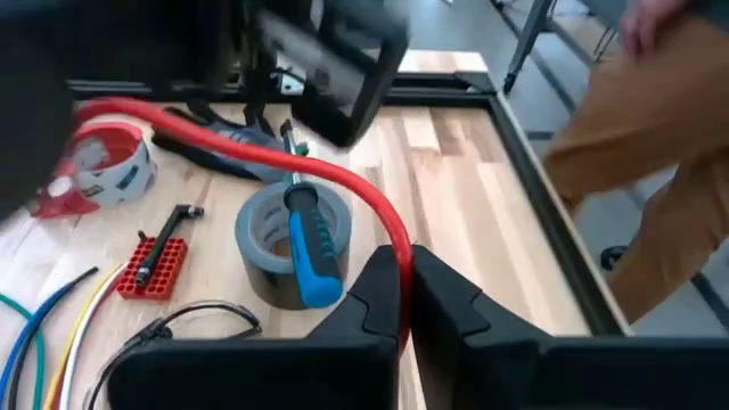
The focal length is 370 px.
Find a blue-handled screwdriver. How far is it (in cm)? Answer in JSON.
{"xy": [310, 235], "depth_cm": 29.0}
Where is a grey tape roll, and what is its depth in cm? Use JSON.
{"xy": [262, 221], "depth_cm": 35.1}
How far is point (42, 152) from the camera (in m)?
0.095
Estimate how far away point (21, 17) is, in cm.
9.4
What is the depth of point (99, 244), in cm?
39.1
